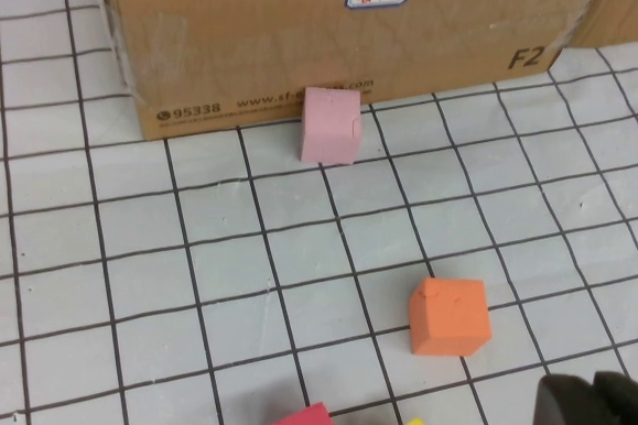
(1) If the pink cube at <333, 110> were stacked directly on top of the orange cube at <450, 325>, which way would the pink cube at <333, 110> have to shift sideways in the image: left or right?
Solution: Right
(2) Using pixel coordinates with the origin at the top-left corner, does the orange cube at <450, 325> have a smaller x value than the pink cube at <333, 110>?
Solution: No
